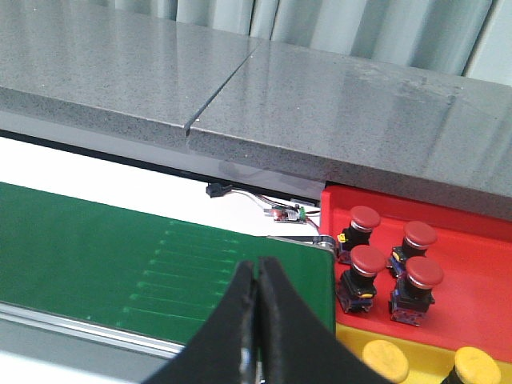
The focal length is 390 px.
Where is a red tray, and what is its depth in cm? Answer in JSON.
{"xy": [470, 314], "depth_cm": 47.1}
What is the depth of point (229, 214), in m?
0.580
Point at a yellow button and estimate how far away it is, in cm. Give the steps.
Pixel: (475, 367)
Edge pixels: (455, 365), (497, 365)
Apparent size = 497 − 455 = 42 px
Physical size ≈ 3.6 cm
Depth = focal length × physical size ÷ apparent size = 390 × 3.6 ÷ 42 = 33.4 cm
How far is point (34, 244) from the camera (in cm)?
38.8
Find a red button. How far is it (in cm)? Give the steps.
Pixel: (426, 274)
Edge pixels: (416, 256), (431, 286)
Apparent size = √((431 − 416)² + (286 − 256)²) = 34 px
Physical size ≈ 3.6 cm
Depth = focal length × physical size ÷ apparent size = 390 × 3.6 ÷ 34 = 41.3 cm
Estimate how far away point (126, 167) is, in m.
0.646
